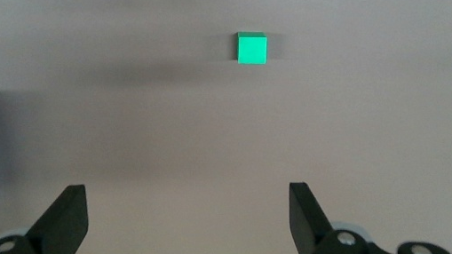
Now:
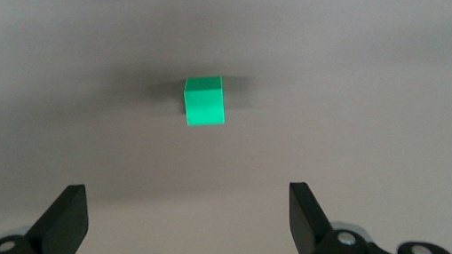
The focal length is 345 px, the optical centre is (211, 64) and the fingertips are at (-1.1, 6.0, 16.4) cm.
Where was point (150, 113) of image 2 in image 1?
[207, 56]
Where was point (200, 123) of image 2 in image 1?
[247, 61]
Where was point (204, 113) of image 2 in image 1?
[252, 54]
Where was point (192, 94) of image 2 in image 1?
[244, 39]
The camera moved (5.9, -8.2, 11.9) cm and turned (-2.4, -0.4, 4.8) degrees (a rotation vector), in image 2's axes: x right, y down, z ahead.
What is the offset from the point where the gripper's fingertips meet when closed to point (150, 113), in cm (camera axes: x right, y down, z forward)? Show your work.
Match in image 1: (207, 56)
Lens distortion: small
Corrected for the turn = (207, 56) rotated by (2.4, 0.4, -4.8) degrees = (208, 42)
Parallax in y = 42 − 113 = -71 px
Pixels from centre = 42 − 64 = -22 px
Depth = (focal length × move down − pixels from centre × move ahead) / parallax = (345 × (-8.2) − (-22) × 11.9) / (-71) = (-2829 − (-261.8)) / (-71) = -2567.2 / (-71) = 36.2 cm
Right of the camera = (x − centre x) × depth / focal length = (150 − 211) × 36.2 / 345 = -6.4 cm
Down from the camera = (y − centre y) × depth / focal length = (113 − 64) × 36.2 / 345 = 5.1 cm
From the fingertips = (right, down, depth) − fingertips = (-6.4, 5.1, 36.2) − (-1.1, 6.0, 16.4) = (-5.3, -0.9, 19.8) cm
If I closed now, would that point be between the fingertips? no
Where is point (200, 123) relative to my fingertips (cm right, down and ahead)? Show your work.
Match in image 1: (247, 61)
Lens distortion: small
Corrected for the turn = (247, 61) rotated by (2.4, 0.4, -4.8) degrees = (249, 43)
Parallax in y = 43 − 123 = -80 px
Pixels from centre = 43 − 64 = -21 px
Depth = (focal length × move down − pixels from centre × move ahead) / parallax = (345 × (-8.2) − (-21) × 11.9) / (-80) = (-2829 − (-249.9)) / (-80) = -2579.1 / (-80) = 32.2 cm
Right of the camera = (x − centre x) × depth / focal length = (200 − 211) × 32.2 / 345 = -1.0 cm
Down from the camera = (y − centre y) × depth / focal length = (123 − 64) × 32.2 / 345 = 5.5 cm
From the fingertips = (right, down, depth) − fingertips = (-1.0, 5.5, 32.2) − (-1.1, 6.0, 16.4) = (0.1, -0.5, 15.8) cm
If I closed now, would that point be between the fingertips? no
